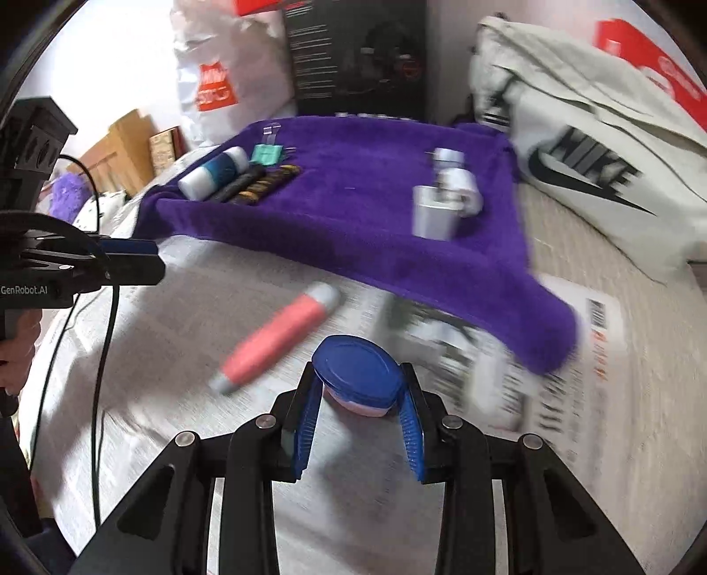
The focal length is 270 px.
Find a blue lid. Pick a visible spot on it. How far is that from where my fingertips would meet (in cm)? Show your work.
Where the fingertips would meet: at (361, 376), depth ≈ 12.9 cm
Blue lid: at (364, 376), depth ≈ 9.8 cm
Ahead = object depth - fingertip depth = 9.8 - 12.9 = -3.1 cm
Right of the fingertips ≈ 0.1 cm
Down from the fingertips ≈ -0.9 cm
Distance = √(ahead² + right² + down²) = √((-3.1)² + 0.1² + (-0.9)²) = 3.2 cm
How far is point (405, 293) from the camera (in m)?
0.154
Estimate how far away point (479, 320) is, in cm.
13.9
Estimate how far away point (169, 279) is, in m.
0.187
